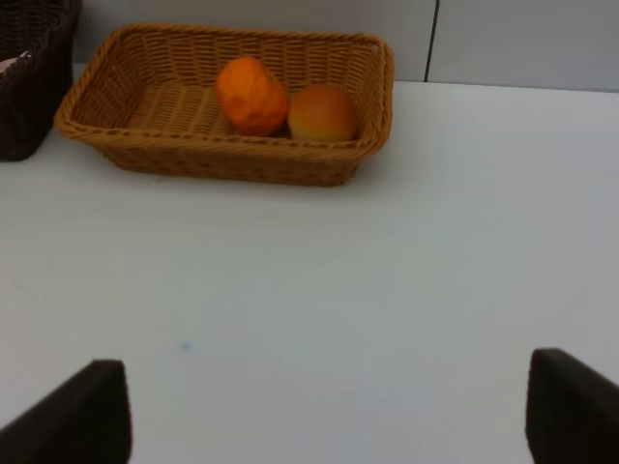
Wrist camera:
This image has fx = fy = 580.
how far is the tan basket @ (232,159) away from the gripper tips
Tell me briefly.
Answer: Close to 37.7cm.
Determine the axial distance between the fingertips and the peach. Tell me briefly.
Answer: 39.4cm more.
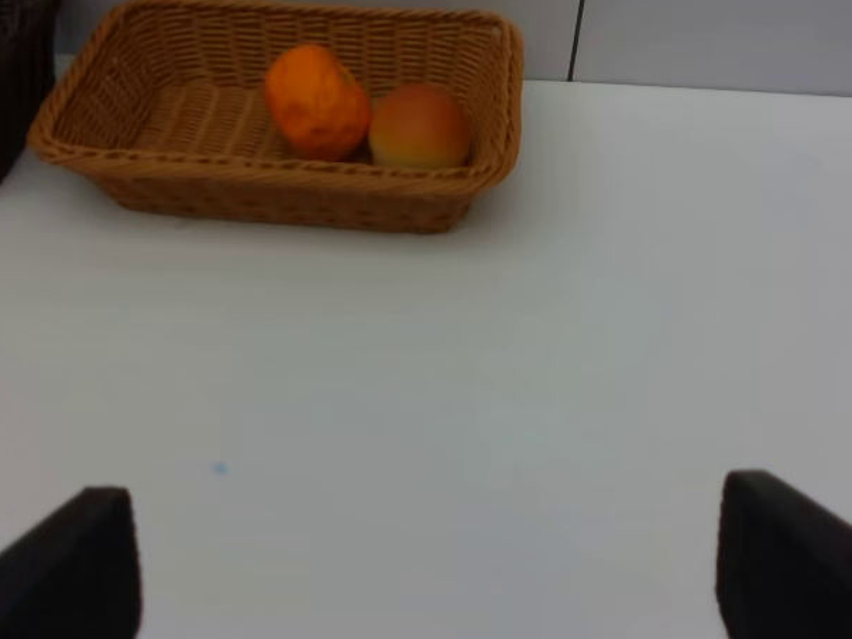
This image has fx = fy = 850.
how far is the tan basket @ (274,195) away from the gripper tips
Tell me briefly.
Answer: Close to 38.0cm.
